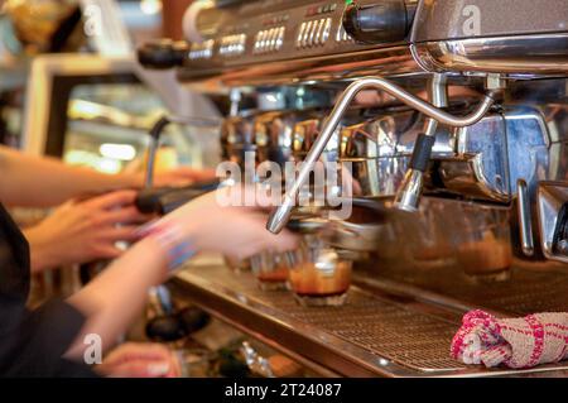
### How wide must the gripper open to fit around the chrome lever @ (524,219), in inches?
0.4 inches

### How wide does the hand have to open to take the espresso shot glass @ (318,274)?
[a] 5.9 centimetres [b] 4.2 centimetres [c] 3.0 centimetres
[a]

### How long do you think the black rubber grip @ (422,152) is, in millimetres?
30 millimetres

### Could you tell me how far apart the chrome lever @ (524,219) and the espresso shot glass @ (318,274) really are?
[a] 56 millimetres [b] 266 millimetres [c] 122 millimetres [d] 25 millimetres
[b]

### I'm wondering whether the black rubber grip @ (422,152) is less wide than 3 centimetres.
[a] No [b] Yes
[b]

